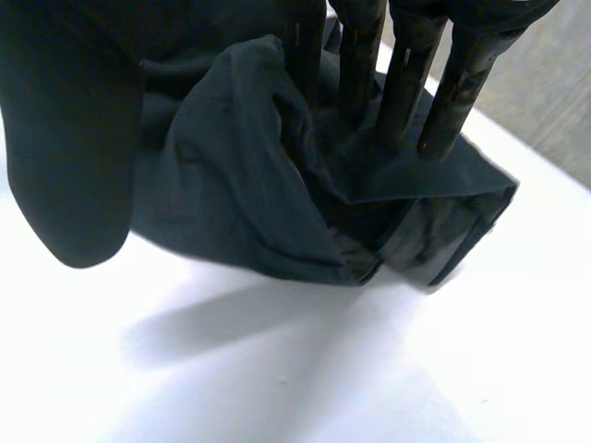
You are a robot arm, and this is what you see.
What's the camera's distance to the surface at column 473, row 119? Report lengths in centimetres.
About 63.9 cm.
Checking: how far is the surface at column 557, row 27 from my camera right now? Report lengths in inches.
Somewhere near 22.2 in.
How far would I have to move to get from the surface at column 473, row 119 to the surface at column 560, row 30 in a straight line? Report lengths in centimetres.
About 17.1 cm.
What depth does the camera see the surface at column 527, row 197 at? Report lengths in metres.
0.517 m, roughly.
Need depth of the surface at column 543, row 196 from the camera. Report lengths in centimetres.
Around 52.8 cm.
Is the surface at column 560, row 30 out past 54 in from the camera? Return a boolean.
False
